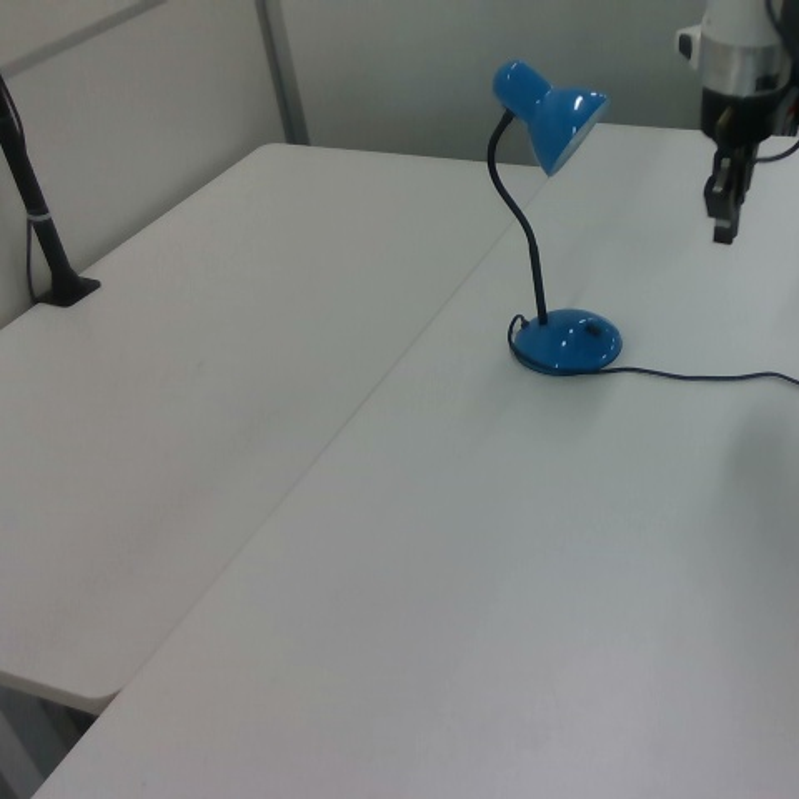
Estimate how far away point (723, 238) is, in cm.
108.8
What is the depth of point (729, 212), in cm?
103.4
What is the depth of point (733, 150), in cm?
100.0
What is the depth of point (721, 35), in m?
0.929
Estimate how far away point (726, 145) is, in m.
0.999
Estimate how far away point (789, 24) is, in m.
0.839
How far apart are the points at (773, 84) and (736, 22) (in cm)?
6.6
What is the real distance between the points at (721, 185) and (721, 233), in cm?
8.7
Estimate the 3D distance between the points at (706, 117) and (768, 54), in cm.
9.2
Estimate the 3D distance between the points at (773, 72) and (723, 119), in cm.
6.5
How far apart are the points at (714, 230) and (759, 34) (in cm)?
23.1
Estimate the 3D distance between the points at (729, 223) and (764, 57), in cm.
19.6
